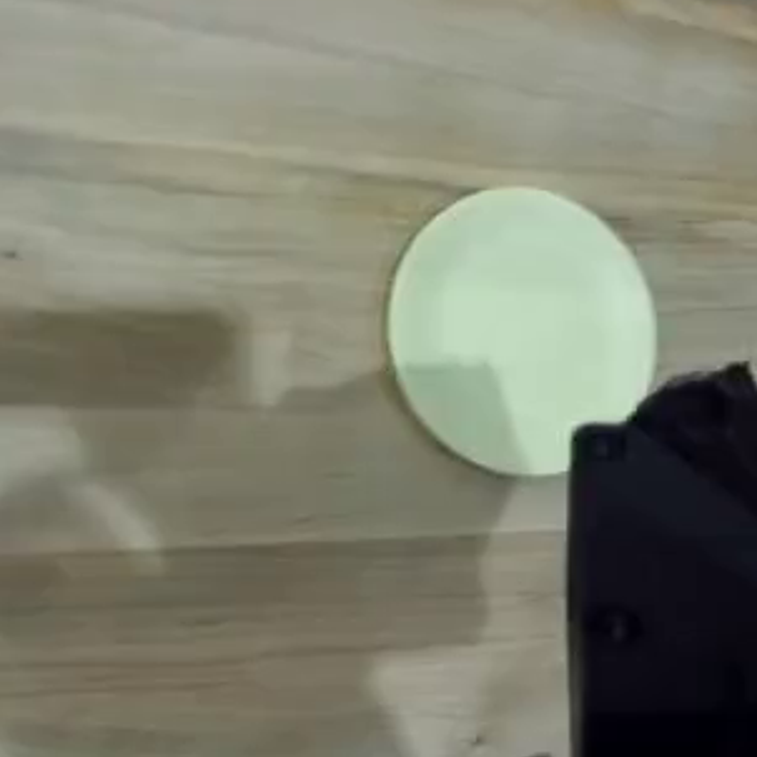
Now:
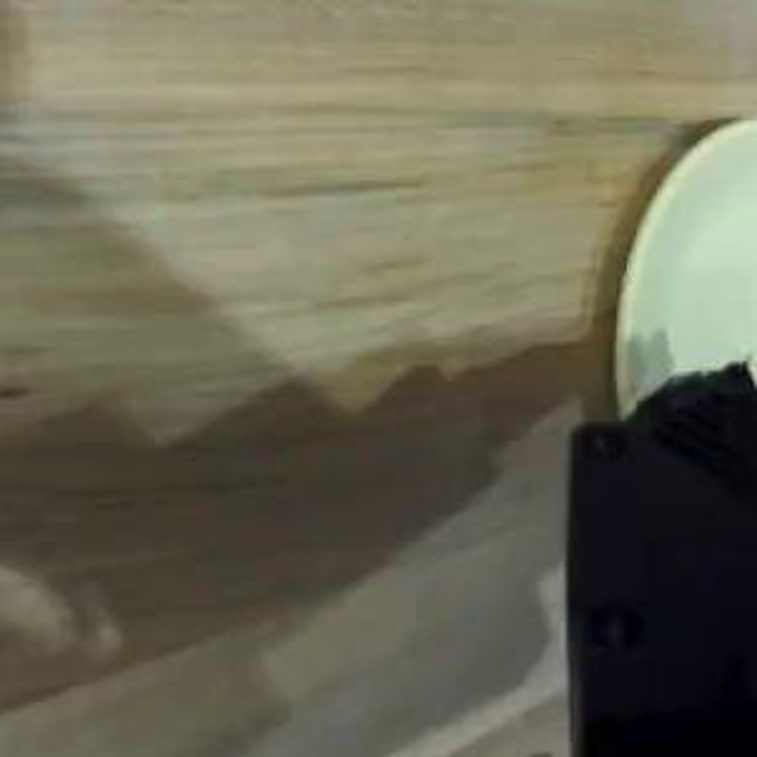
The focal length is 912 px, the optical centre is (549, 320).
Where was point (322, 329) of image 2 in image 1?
[178, 262]
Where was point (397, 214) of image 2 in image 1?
[236, 210]
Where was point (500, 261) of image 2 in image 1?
[306, 248]
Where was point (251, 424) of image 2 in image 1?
[128, 302]
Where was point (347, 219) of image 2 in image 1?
[202, 207]
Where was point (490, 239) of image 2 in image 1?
[300, 234]
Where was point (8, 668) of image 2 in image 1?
out of view
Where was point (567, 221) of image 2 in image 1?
[363, 234]
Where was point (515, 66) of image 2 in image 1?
[328, 142]
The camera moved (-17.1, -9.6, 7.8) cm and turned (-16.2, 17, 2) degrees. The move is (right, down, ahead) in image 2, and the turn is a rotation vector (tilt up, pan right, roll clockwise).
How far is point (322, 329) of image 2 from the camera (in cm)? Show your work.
Same point in image 1: (178, 262)
Lens distortion: small
With the camera's turn undone = (178, 262) rotated by (16.2, -17, -2) degrees = (-244, -29)
Shift in x = -244 - 322 = -566 px
Pixels from centre = -244 - 549 = -793 px
Depth = (focal length · move right - pixels from centre · move ahead) / shift = (912 · (-17.1) - (-793) · 7.8) / (-566) = (-15595.2 - (-6185.4)) / (-566) = -9409.8 / (-566) = 16.6 cm
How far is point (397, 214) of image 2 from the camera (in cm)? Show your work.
Same point in image 1: (236, 210)
Lens distortion: small
With the camera's turn undone = (236, 210) rotated by (16.2, -17, -2) degrees = (-171, -97)
Shift in x = -171 - 397 = -568 px
Pixels from centre = -171 - 549 = -720 px
Depth = (focal length · move right - pixels from centre · move ahead) / shift = (912 · (-17.1) - (-720) · 7.8) / (-568) = (-15595.2 - (-5616)) / (-568) = -9979.2 / (-568) = 17.6 cm
